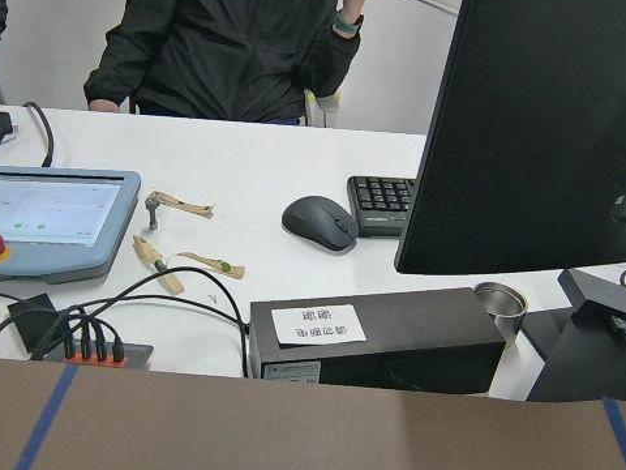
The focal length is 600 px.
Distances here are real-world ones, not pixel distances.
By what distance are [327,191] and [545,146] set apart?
18.16 inches

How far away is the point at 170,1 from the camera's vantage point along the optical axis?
4.870 ft

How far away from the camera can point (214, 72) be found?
1464 mm

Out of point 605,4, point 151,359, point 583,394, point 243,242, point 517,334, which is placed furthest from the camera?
point 243,242

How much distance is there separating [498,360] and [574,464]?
0.165 m

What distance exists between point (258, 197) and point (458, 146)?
0.454 m

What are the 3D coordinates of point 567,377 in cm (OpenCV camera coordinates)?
(23.4, 13.1, 56.3)

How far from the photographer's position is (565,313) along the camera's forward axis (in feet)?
2.263

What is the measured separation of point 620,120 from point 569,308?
0.996ft

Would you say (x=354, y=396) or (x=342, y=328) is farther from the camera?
(x=342, y=328)

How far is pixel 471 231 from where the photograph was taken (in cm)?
49.6

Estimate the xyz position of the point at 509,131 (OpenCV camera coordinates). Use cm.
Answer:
(13.9, -7.4, 44.0)

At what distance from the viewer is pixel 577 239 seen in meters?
0.524

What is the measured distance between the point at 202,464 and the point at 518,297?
393mm

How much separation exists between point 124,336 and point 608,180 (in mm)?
469

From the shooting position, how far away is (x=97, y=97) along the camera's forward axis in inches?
55.17

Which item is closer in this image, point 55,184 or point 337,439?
point 337,439

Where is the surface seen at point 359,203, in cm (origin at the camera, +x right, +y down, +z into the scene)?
(6.3, -4.4, 83.4)

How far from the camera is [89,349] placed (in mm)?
541

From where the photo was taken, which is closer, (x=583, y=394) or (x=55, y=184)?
(x=583, y=394)

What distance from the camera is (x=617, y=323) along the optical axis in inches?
24.24

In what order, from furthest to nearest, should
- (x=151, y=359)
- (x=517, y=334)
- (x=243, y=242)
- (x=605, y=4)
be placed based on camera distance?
(x=243, y=242) > (x=517, y=334) > (x=151, y=359) > (x=605, y=4)

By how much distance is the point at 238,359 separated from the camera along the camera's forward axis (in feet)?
1.974
